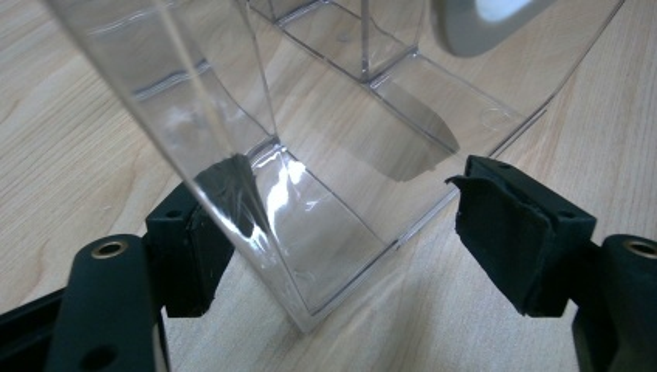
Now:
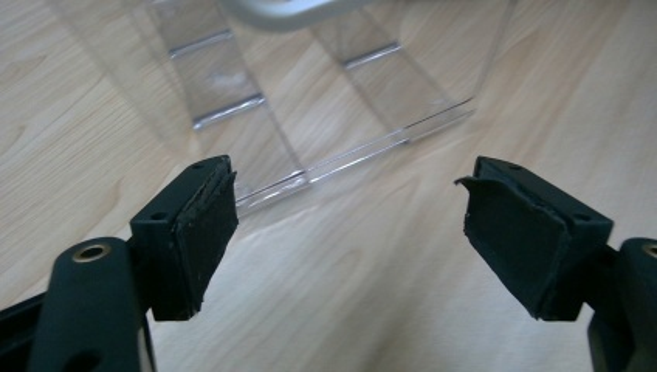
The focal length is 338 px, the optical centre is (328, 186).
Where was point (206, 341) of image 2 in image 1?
out of view
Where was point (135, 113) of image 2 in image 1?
[60, 153]
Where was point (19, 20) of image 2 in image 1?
out of view
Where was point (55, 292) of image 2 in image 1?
on the gripper
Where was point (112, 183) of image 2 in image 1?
[33, 250]
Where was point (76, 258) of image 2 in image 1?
on the gripper
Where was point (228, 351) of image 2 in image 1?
out of view
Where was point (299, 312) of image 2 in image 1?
out of view
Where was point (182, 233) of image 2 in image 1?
on the gripper
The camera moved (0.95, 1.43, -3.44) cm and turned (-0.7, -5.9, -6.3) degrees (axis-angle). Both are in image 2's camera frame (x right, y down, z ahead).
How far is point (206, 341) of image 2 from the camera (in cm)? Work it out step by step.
Match in image 1: out of view, so can't triangulate
Depth ~ 14.2 cm
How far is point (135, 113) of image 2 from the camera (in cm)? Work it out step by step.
Match in image 1: (60, 153)
Lens distortion: small
Without the rotation = (60, 153) rotated by (0.7, 5.9, 6.3) degrees = (117, 126)
Parallax in x = 117 - 135 = -18 px
Pixels from centre = 117 - 328 = -211 px
Depth = (focal length * move right - pixels from centre * move ahead) / parallax = (338 * 0.95 - (-211) * (-3.44)) / (-18) = (321.1 - 725.84) / (-18) = -404.74 / (-18) = 22.5 cm
